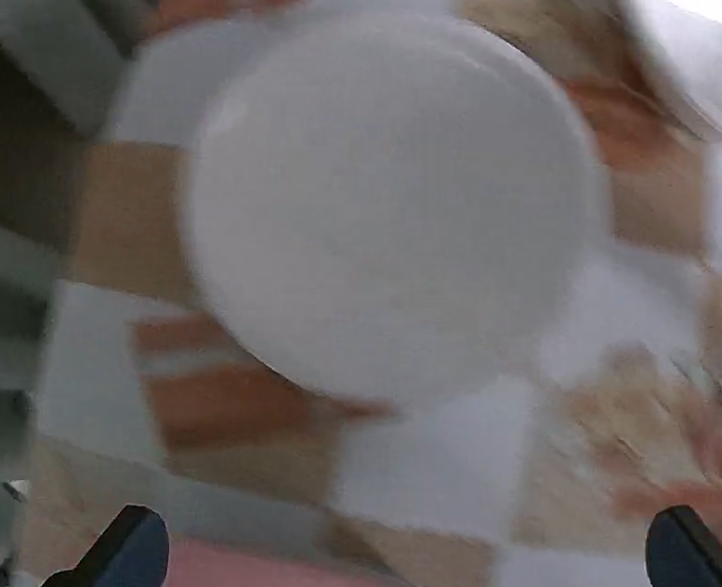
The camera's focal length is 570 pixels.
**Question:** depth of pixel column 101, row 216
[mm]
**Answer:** Approx. 253 millimeters

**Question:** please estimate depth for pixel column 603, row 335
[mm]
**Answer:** Approx. 237 millimeters

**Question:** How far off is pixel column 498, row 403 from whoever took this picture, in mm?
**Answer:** Approx. 233 millimeters

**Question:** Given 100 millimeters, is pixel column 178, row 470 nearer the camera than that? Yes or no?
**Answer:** No

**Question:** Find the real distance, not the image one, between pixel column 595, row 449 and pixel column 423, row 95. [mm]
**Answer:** Approx. 168 millimeters

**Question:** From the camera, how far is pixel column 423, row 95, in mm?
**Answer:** Approx. 227 millimeters

